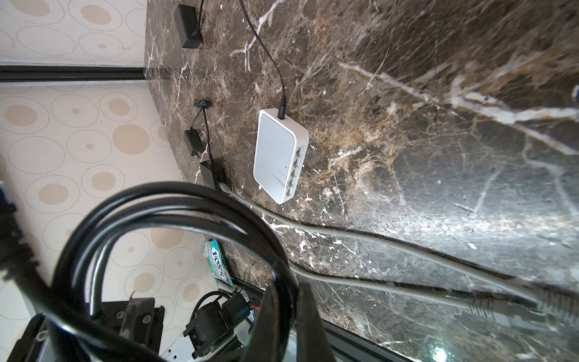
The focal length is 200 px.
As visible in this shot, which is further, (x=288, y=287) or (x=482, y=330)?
(x=482, y=330)

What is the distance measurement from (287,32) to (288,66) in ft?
0.097

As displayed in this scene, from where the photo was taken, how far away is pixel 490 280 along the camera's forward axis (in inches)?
5.59

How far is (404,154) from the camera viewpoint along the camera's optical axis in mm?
165

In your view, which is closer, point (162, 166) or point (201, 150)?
point (201, 150)

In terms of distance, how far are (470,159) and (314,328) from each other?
0.473 ft

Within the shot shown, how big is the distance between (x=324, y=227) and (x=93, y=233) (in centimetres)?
21.6

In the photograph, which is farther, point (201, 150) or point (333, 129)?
point (201, 150)

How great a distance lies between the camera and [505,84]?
0.115m

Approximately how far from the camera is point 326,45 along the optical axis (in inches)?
7.37

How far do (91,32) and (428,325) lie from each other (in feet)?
3.049

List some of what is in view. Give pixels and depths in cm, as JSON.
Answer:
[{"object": "switch", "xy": [275, 157], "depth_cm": 25.5}, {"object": "adapter", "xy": [187, 26], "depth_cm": 33.3}]

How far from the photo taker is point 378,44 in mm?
156

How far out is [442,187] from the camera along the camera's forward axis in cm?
15.2

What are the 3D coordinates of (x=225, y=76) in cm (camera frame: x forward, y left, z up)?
(32.7, 10.3, 15.5)

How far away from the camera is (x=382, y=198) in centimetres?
18.9

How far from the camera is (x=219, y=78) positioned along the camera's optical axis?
13.53 inches

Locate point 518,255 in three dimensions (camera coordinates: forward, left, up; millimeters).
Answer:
(131, -149, -46)
